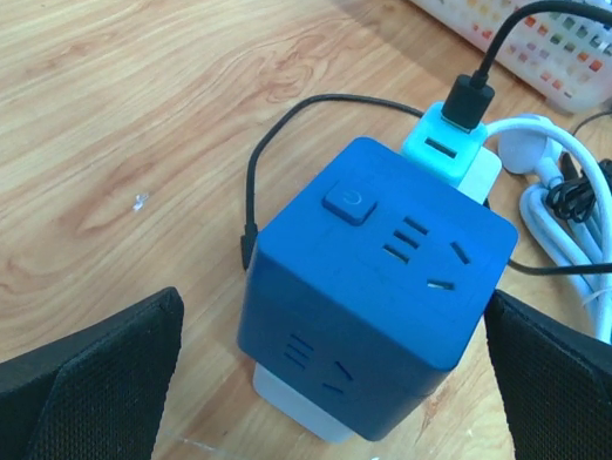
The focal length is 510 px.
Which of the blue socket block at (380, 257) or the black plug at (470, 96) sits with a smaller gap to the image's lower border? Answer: the blue socket block
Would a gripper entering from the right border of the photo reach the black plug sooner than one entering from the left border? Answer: yes
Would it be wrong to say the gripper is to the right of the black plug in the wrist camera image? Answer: yes
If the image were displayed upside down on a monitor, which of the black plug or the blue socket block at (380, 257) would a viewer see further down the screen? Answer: the black plug
